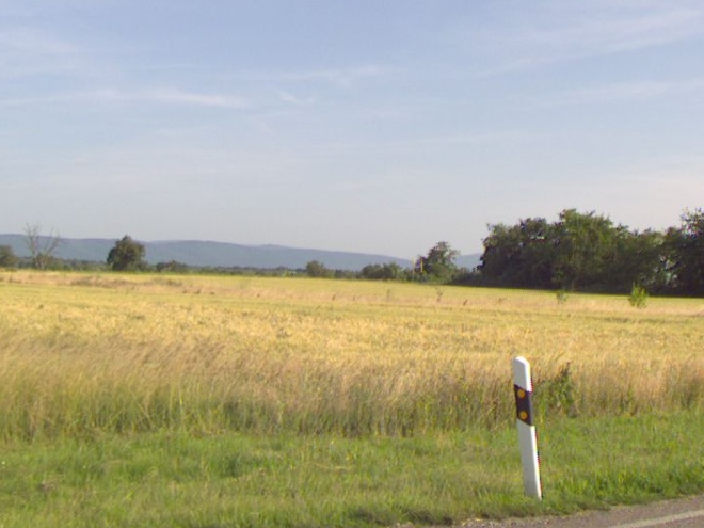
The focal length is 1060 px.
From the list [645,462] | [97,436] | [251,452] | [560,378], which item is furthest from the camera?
[560,378]

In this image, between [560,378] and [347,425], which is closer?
[347,425]

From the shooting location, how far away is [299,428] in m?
11.9

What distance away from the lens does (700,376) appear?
14644 millimetres

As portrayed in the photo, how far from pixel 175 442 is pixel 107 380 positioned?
2.16 metres

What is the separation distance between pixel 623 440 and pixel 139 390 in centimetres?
518

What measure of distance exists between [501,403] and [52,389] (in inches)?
208

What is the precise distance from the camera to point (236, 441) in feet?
35.0

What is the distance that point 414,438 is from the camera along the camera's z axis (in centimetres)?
1113

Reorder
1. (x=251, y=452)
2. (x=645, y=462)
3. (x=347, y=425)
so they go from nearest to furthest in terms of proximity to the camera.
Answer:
(x=645, y=462), (x=251, y=452), (x=347, y=425)

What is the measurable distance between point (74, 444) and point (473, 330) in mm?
15913

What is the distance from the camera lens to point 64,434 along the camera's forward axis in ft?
36.6

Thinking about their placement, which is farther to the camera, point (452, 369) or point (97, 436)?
point (452, 369)

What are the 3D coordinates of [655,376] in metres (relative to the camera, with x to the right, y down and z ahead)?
(4.00, 1.43, 14.09)

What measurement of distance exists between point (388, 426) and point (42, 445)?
12.7ft

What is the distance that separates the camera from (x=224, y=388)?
42.5 ft

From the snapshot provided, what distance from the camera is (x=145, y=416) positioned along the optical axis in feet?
38.0

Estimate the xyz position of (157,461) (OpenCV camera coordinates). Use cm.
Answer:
(-176, 171, 944)

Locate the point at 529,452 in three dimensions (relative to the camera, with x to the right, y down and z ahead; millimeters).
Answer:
(1638, 1684, 9818)

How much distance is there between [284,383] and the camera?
43.7 feet

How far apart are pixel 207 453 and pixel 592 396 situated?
5.77m

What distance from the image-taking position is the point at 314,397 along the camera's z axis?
40.7 ft

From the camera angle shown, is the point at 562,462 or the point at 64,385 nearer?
the point at 562,462
